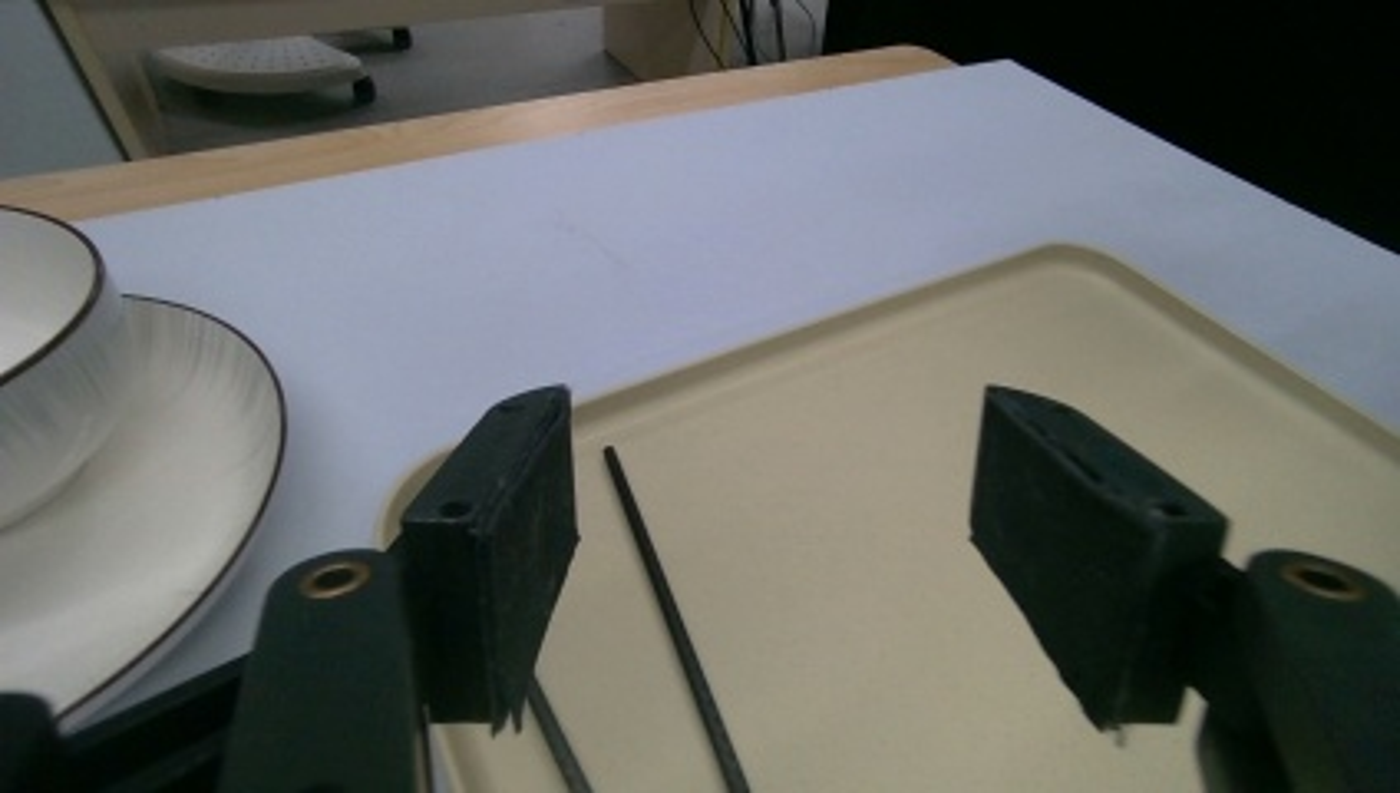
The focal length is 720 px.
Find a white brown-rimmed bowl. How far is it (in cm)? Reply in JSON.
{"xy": [64, 338], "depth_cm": 18.9}
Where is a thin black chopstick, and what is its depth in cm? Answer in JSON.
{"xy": [708, 705], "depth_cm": 20.4}
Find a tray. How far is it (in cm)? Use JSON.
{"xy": [800, 444], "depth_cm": 27.9}
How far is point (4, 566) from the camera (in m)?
0.211
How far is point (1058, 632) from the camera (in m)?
0.082
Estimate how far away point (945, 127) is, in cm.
49.8
